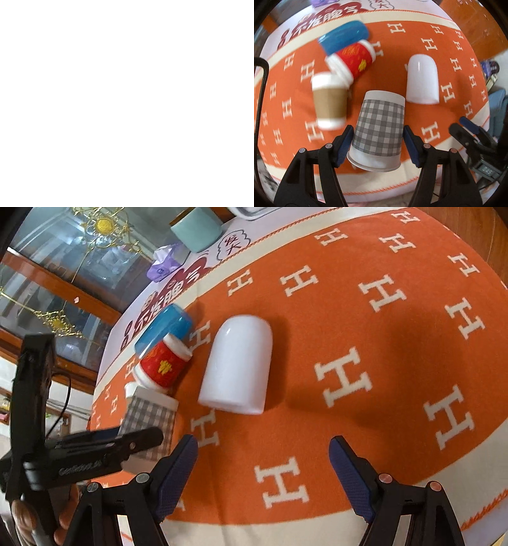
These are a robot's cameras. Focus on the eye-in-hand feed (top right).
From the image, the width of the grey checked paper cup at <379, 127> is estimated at 54mm.
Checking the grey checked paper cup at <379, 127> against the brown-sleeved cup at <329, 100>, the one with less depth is the grey checked paper cup.
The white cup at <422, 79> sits 156mm from the camera.
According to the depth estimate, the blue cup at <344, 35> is 154mm from the camera.
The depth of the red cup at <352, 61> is 145mm.
